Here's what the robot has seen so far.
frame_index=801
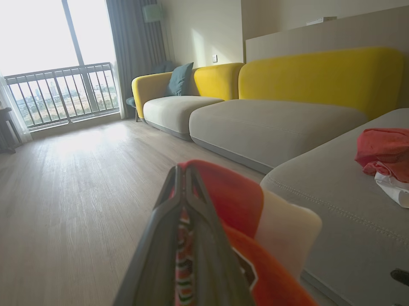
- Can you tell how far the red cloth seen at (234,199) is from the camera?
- 10.4cm
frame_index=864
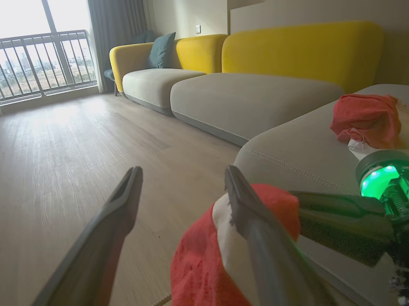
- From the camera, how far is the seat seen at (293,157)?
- 56.1cm
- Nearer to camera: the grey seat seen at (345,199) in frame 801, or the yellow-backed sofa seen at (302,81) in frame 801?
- the grey seat
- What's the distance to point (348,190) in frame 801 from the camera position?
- 52.6cm
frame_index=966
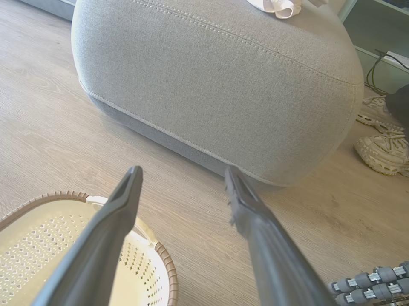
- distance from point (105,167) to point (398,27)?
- 179.4cm
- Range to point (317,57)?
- 31.2cm
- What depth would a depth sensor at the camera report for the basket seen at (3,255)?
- 24.5cm
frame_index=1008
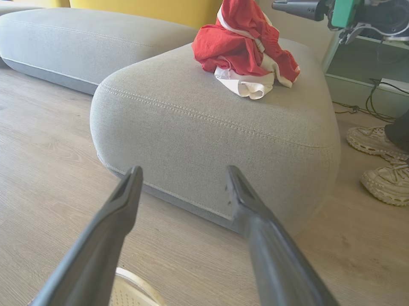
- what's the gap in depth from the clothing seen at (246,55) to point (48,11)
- 67.2cm
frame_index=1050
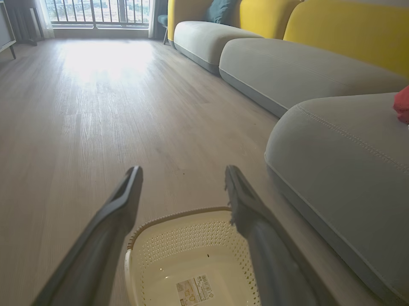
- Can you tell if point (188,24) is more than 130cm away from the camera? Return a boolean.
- true
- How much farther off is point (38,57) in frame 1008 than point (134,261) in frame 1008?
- 51.3cm
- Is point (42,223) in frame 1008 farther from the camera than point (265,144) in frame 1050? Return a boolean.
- false
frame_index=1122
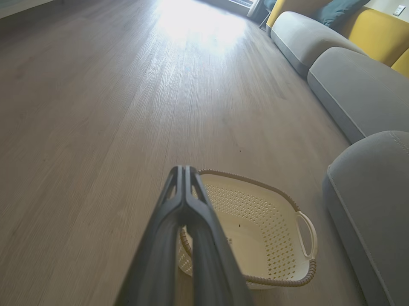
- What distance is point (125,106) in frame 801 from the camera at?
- 344.2cm
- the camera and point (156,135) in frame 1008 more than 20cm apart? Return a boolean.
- true
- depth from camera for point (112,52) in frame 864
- 255.4cm
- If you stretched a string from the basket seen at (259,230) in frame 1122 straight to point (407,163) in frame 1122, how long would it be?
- 41.1cm
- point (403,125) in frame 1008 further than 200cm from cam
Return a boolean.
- false
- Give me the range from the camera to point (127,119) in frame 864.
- 202.9cm
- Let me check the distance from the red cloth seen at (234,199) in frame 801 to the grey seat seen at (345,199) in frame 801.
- 52.2cm
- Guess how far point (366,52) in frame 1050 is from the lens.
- 125.7cm
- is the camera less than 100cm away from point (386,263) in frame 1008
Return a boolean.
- true
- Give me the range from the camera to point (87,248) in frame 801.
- 91.5cm
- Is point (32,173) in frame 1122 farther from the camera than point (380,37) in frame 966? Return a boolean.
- false
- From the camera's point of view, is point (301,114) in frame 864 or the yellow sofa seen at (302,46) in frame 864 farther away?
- the yellow sofa seen at (302,46) in frame 864
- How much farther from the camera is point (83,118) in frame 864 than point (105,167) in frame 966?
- 169.5cm
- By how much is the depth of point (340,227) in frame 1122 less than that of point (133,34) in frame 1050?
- 247.4cm
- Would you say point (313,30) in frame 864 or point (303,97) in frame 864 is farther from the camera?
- point (313,30) in frame 864
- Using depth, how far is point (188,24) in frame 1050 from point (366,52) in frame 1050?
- 176.0cm
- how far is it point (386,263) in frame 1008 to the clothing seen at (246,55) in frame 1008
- 68.5cm
